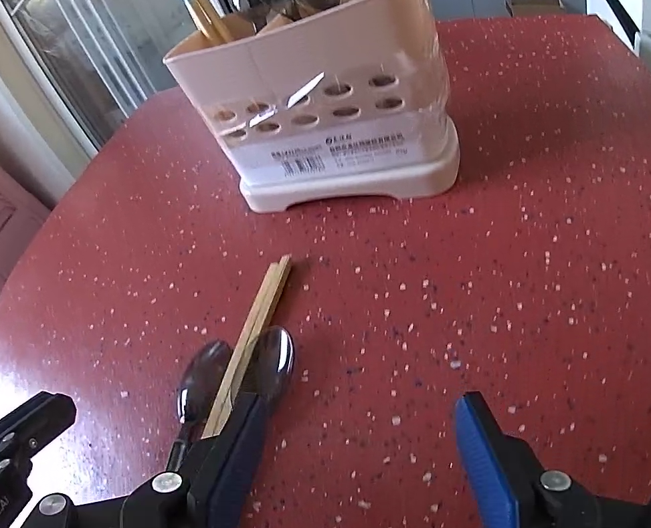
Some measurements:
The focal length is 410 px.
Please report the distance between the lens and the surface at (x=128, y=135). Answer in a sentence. The surface at (x=128, y=135) is at a depth of 57.2 cm.
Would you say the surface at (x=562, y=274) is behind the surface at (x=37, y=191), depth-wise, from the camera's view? no
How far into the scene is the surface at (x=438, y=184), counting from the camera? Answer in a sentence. The depth of the surface at (x=438, y=184) is 24.3 cm.
